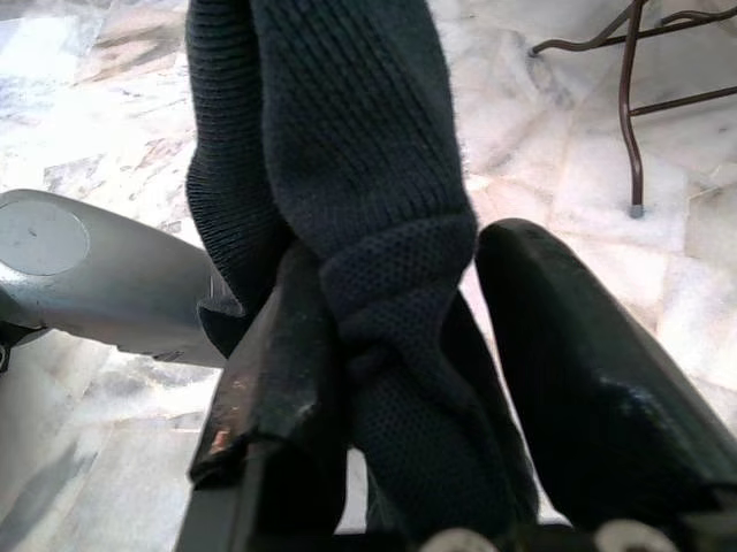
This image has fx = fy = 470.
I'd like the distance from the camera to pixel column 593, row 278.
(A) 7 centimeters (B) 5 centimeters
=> A
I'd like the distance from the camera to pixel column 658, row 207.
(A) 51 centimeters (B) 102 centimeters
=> B
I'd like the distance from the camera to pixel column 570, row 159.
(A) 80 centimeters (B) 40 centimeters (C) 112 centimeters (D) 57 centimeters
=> C
